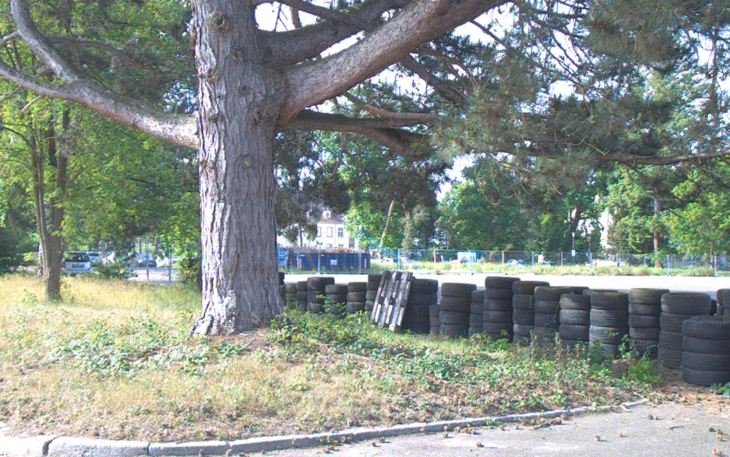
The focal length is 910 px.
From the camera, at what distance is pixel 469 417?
26.8 feet

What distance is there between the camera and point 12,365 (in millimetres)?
10904

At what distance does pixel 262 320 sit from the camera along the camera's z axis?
10768 mm

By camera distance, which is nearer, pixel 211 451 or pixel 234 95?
pixel 211 451

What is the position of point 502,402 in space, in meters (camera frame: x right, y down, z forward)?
(1.31, 1.57, 8.57)

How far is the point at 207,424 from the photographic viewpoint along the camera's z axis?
7.37 m

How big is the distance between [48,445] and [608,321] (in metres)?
8.81

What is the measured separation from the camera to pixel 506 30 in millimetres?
7781

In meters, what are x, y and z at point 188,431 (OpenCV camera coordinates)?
(-1.38, 1.52, 7.11)

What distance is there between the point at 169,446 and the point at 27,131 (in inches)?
639

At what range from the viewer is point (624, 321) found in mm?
13311

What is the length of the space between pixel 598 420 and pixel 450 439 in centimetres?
174

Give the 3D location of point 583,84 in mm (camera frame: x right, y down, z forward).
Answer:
(3722, -2323, 15520)

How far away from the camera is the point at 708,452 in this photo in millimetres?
7091

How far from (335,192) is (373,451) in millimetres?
11428

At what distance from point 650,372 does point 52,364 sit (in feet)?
23.3

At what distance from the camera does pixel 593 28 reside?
5.12 meters

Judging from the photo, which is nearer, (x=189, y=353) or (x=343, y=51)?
(x=189, y=353)

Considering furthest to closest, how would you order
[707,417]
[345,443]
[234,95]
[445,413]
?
[234,95] → [707,417] → [445,413] → [345,443]

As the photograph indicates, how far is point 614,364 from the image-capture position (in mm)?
11608

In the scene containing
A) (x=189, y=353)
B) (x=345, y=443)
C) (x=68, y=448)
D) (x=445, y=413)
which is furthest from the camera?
(x=189, y=353)

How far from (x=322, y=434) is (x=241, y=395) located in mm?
884

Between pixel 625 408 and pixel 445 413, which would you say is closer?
pixel 445 413
